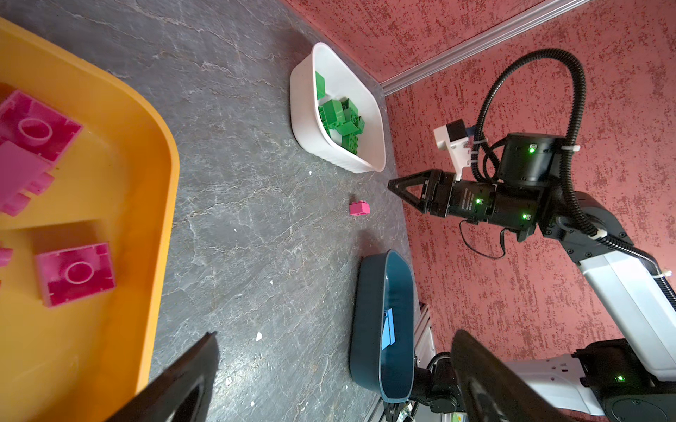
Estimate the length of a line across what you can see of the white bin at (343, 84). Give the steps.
Physical size ~ 24.8 cm
Edges: (292, 71), (382, 170)
Apparent size = sqrt((382 - 292)**2 + (170 - 71)**2) = 134 px
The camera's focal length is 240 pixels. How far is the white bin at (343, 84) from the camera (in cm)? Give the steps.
Distance = focal length * physical size / apparent size = 240 * 24.8 / 134 = 44.4 cm
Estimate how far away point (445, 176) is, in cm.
35.1
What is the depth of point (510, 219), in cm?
32.7
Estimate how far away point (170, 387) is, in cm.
6.8
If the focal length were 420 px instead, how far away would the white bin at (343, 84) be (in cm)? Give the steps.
Distance = focal length * physical size / apparent size = 420 * 24.8 / 134 = 77.7 cm
